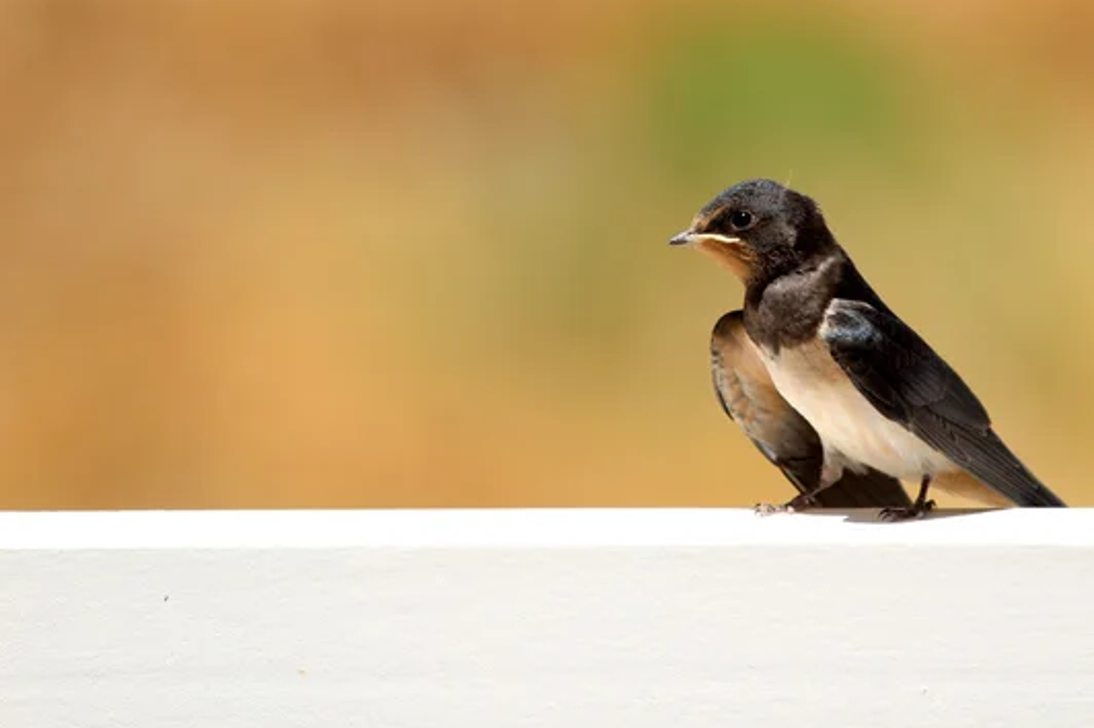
Input: Estimate how far from the lens the bird is.
A) 1.033 m
B) 0.666 m
Output: B)
Input: Find the depth of the spot at pixel column 646, row 605.
A) 0.974 m
B) 0.498 m
Output: B)
Input: Which is the closer of the two, the spot at pixel column 404, row 595 or the spot at pixel column 794, row 348?
A) the spot at pixel column 404, row 595
B) the spot at pixel column 794, row 348
Output: A)
Input: What's the z-distance of the spot at pixel column 698, row 556 from the camera?
A) 0.996 m
B) 1.982 m
C) 0.501 m
D) 0.252 m
Output: C)
